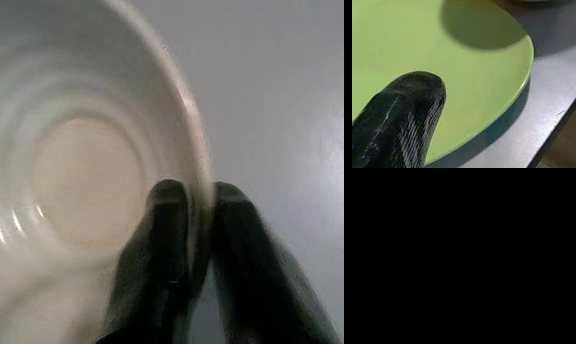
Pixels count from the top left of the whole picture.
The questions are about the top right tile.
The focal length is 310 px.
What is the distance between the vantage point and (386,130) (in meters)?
0.068

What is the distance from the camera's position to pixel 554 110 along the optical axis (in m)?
0.209

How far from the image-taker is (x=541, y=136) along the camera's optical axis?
197mm

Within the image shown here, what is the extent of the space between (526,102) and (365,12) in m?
0.174

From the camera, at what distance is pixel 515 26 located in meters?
0.253

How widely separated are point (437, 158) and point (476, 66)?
0.275 feet

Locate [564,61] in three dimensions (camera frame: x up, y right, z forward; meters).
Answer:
(0.018, 0.080, 0.236)

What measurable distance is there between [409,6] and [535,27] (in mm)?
120

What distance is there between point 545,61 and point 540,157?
0.263 feet

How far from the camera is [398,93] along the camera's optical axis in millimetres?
79

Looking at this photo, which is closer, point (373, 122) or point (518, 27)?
point (373, 122)

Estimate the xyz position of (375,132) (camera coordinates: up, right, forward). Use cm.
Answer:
(-1.0, -1.8, 6.7)

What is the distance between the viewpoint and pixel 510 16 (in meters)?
0.258

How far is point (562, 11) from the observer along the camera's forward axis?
27.2 cm

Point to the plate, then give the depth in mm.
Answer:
[403, 63], 261 mm

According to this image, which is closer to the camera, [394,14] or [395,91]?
[395,91]

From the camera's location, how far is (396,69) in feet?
0.847

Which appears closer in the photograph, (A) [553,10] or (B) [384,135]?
(B) [384,135]
